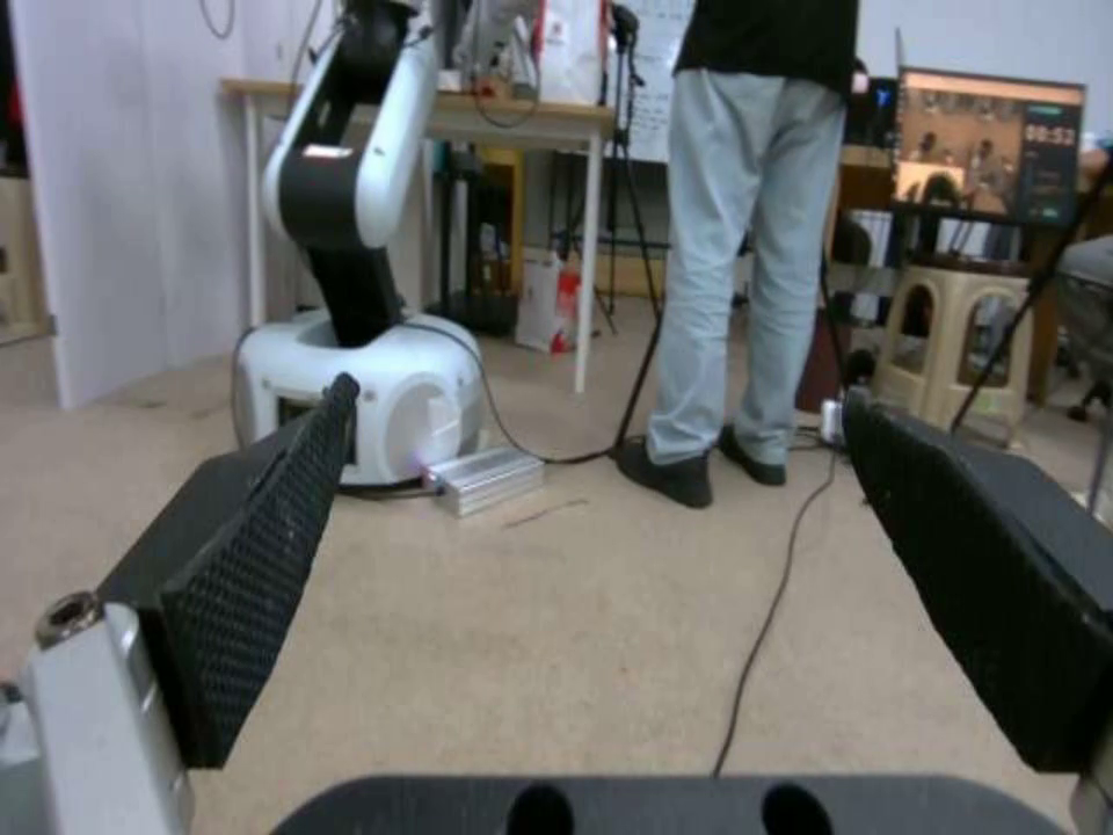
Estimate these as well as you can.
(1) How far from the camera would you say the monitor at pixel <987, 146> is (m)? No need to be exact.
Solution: 1.6
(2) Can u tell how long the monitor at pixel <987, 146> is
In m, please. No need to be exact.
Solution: 0.5
